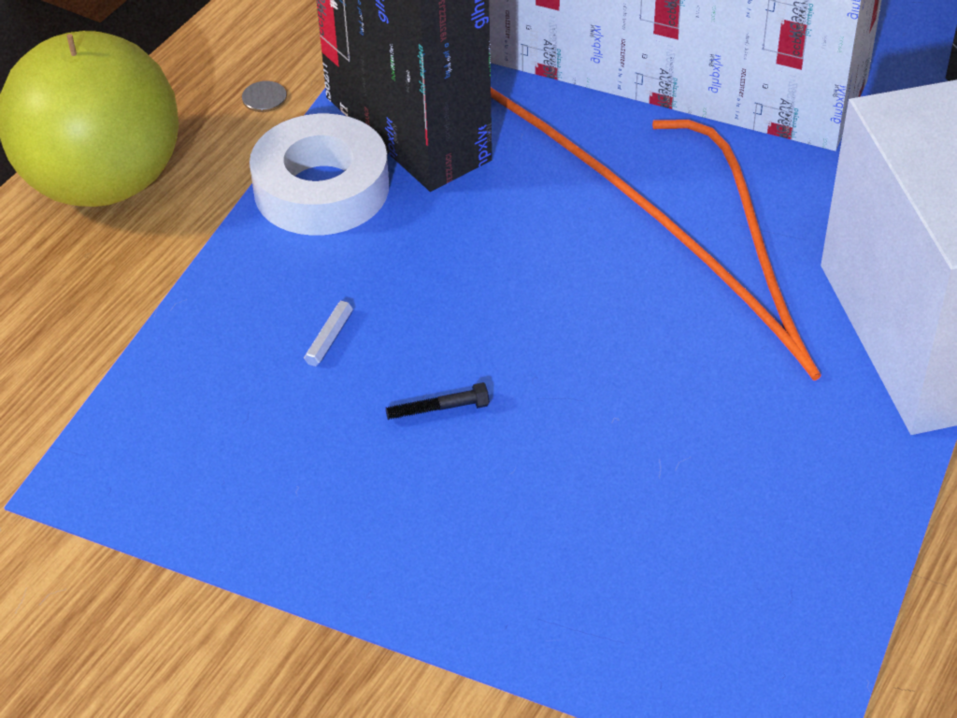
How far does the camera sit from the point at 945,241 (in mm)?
678

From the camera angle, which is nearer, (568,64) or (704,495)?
(704,495)

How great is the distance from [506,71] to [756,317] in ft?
0.664

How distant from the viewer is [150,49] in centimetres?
239.8

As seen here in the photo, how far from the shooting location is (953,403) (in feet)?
2.394

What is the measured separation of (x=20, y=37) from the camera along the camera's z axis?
7.940ft

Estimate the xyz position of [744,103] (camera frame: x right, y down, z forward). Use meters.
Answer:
(0.126, -0.121, 0.859)

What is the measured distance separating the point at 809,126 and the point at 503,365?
0.662 feet

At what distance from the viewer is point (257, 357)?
77.6cm

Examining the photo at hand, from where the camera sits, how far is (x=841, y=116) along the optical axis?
842mm

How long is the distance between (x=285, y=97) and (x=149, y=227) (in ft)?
0.348

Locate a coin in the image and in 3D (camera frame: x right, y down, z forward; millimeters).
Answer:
(264,96), at (-106, -129, 893)

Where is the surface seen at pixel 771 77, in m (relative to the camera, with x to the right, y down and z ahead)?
(0.136, -0.131, 0.842)

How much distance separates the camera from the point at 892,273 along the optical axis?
72.6cm

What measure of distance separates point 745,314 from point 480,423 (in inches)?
5.12

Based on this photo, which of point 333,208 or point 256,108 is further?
point 256,108

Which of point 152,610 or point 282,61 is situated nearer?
point 152,610

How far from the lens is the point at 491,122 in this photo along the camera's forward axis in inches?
33.07
